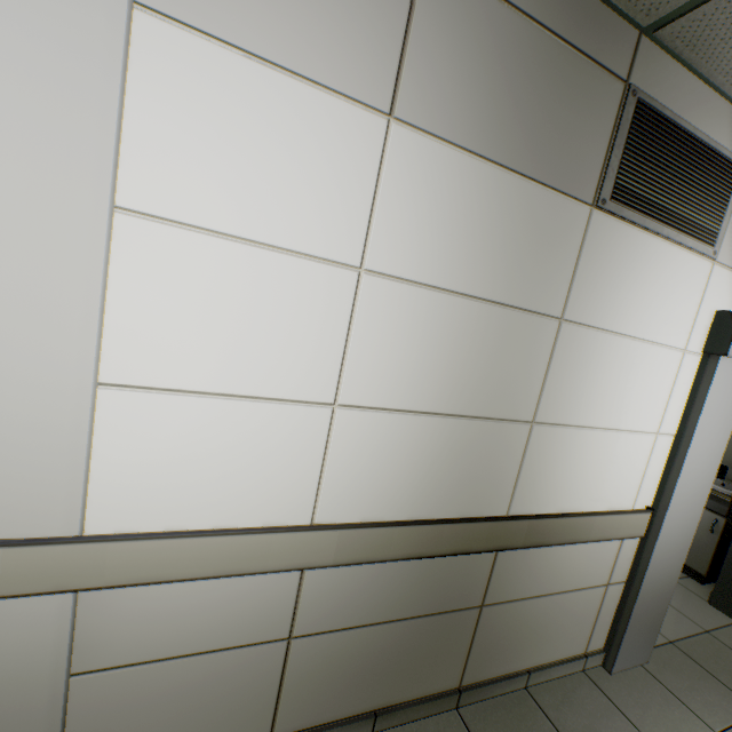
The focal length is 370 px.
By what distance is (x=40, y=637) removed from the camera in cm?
112

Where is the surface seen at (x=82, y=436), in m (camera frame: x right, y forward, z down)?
(-0.81, 1.05, 0.20)

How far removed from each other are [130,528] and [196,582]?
1.03 feet

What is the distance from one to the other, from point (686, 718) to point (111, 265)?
3713mm

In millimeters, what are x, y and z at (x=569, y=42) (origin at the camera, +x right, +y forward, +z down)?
(775, 1396, -1233)

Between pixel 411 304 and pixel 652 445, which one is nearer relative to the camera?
pixel 411 304

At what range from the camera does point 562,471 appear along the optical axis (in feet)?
6.25

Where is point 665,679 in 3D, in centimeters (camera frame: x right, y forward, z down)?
(197, 242, 207)

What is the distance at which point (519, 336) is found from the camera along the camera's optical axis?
161 centimetres

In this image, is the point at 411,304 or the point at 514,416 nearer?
the point at 411,304

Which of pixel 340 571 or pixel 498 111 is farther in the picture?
pixel 340 571

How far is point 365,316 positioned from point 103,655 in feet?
4.80

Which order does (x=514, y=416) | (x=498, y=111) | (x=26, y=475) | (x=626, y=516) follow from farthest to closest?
(x=626, y=516)
(x=514, y=416)
(x=498, y=111)
(x=26, y=475)

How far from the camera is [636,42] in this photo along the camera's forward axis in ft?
4.95

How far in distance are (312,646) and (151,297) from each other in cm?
153

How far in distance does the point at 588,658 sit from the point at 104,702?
2.67m

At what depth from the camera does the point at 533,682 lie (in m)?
2.18

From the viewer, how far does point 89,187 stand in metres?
0.94

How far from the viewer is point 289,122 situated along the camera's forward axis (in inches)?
43.6

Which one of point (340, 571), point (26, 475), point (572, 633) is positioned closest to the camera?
point (26, 475)

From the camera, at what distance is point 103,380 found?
1.07m

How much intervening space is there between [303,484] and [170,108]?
124cm

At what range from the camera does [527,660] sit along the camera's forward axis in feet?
7.05
